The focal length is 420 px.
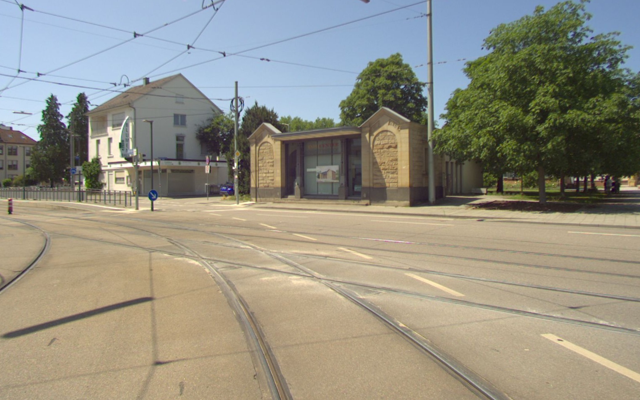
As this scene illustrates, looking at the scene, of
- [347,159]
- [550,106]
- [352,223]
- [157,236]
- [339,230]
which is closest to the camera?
[157,236]

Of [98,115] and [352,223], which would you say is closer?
[352,223]

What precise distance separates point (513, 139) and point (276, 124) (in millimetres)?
17521

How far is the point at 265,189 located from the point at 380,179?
8.83 m

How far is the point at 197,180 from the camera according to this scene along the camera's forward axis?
144ft

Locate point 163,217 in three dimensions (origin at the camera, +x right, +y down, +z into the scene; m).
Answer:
(-6.51, 0.71, 16.92)

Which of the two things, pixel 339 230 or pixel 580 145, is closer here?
pixel 339 230

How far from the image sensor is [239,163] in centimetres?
2780

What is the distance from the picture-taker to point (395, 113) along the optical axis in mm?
23010

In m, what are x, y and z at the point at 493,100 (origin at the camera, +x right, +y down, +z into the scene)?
(8.04, -4.54, 20.10)

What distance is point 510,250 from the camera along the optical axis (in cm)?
829

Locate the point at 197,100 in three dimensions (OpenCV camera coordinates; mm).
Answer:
(-14851, -11761, 49191)

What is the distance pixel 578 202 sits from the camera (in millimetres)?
22367

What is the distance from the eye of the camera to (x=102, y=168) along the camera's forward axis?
48.3m

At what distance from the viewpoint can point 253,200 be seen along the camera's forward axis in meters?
29.1

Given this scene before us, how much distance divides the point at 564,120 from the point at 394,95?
24667mm

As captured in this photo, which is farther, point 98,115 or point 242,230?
point 98,115

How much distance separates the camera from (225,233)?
37.3 feet

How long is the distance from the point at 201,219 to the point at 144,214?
14.4ft

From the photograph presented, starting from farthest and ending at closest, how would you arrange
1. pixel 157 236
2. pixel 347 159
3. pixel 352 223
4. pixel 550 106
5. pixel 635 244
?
pixel 347 159
pixel 550 106
pixel 352 223
pixel 157 236
pixel 635 244

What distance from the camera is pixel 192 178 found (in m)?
43.4

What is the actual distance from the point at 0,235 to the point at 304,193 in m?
18.2

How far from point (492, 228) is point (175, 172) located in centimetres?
3588
